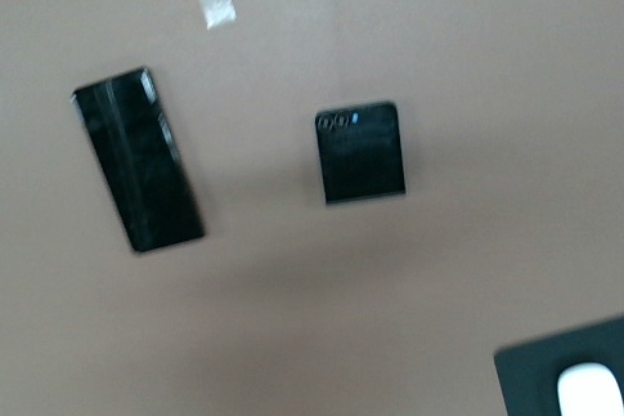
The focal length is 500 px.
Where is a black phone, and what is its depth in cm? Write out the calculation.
Location: (120, 107)
Edges: (108, 78), (168, 244)
Apparent size = √((168 - 108)² + (244 - 78)²) = 177 px
Real size ≈ 15.3 cm
Distance = focal length · real size / apparent size = 500 · 15.3 / 177 = 43.2 cm
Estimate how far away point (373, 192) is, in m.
0.44
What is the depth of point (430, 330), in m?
0.49
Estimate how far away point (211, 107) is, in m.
0.43
